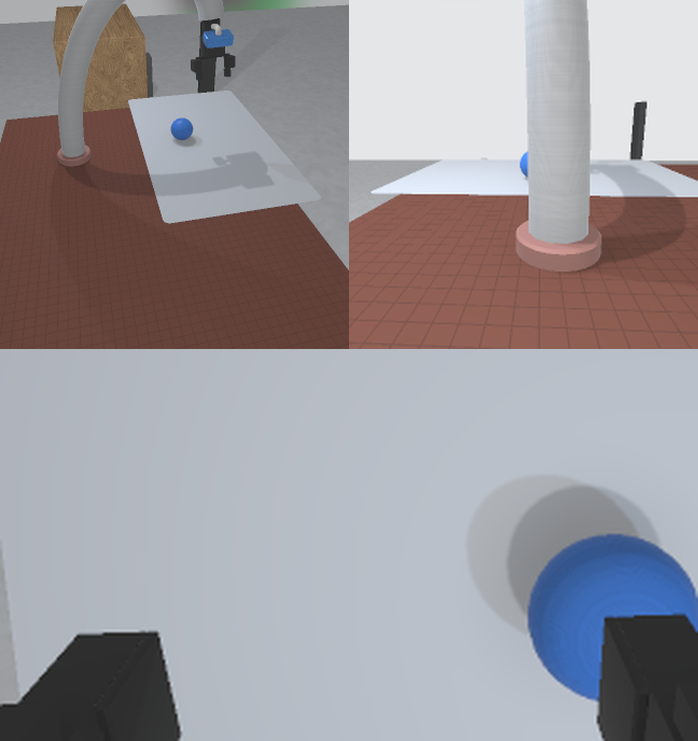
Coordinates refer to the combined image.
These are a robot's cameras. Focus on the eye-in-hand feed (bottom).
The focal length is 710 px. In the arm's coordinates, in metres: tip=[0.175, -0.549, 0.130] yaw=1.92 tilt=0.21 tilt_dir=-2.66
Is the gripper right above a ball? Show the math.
Ball: pixel (598, 593)
Going straight down, the gripper lands at: (433, 491)
Gap right in the picture ~ 0.061 m
Gap up in the picture ~ -0.030 m
Picture right, in the arm's axes = (cos(yaw), sin(yaw)) = (cos(1.92), sin(1.92)) = (-0.342, 0.940)
Picture up, in the arm's axes = (-sin(yaw), cos(yaw)) = (-0.940, -0.342)
Move = gap right * picture right + gap up * picture up = 0.061 * (-0.342, 0.940) + (-0.030) * (-0.940, -0.342) = (0.007, 0.068) m
Target = tip + move = (0.175, -0.549) + (0.007, 0.068) = (0.182, -0.481) m
Length of the move = sqrt(0.007**2 + 0.068**2) = 0.068 m
Lined up (within 0.02 m)? 0.068 >= 0.02, so no
